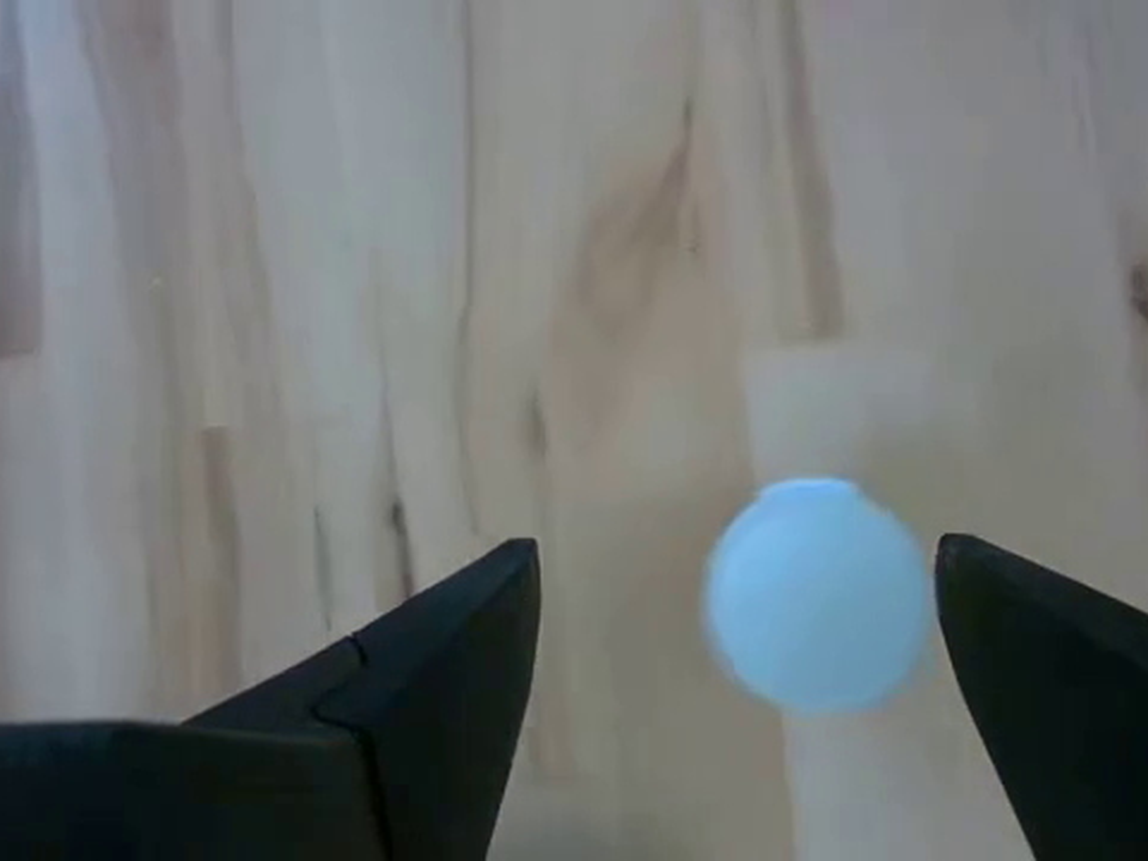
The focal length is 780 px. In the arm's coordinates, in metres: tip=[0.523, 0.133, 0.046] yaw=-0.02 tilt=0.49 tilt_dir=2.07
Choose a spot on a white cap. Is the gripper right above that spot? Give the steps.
White cap: pixel (821, 594)
Going straight down, the gripper lands at: (737, 573)
Error right in the picture ≈ 0.013 m
Error up in the picture ≈ -0.001 m
Picture right, in the arm's axes = (cos(yaw), sin(yaw)) = (cos(-0.02), sin(-0.02)) = (1.000, -0.020)
Picture up, in the arm's axes = (-sin(yaw), cos(yaw)) = (0.020, 1.000)
Move = error right * picture right + error up * picture up = 0.013 * (1.000, -0.020) + (-0.001) * (0.020, 1.000) = (0.013, -0.001) m
New position = tip + move = (0.523, 0.133) + (0.013, -0.001) = (0.536, 0.132) m
Length of the move = sqrt(0.013^2 + (-0.001)^2) = 0.013 m
Lined up (within 0.02 m)? 0.013 < 0.02, so yes
